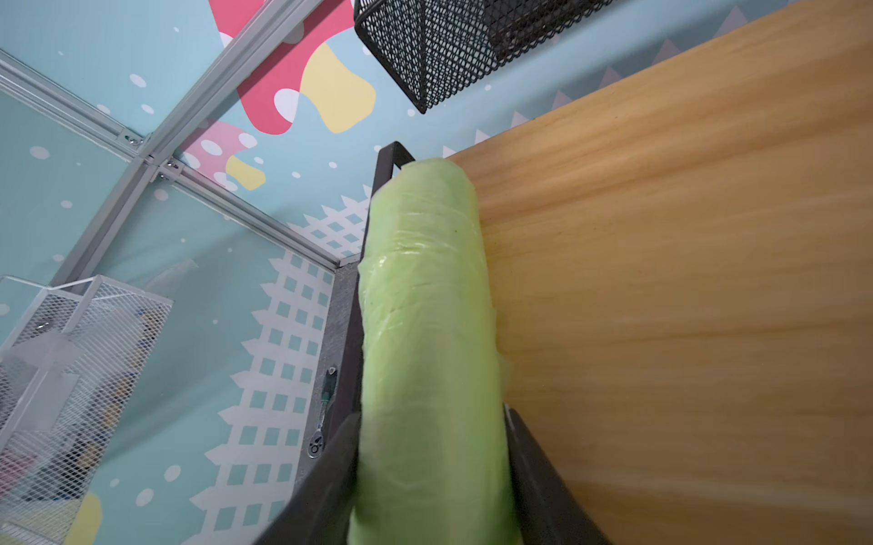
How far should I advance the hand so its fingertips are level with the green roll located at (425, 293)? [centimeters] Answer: Around 1.5 cm.
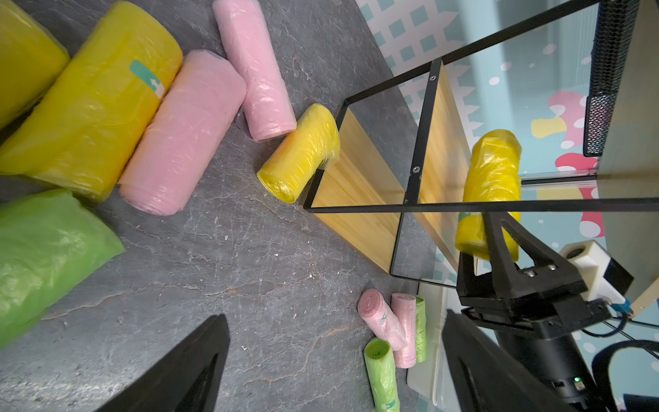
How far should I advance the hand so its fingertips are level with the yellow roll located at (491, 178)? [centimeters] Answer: Around 16.3 cm.
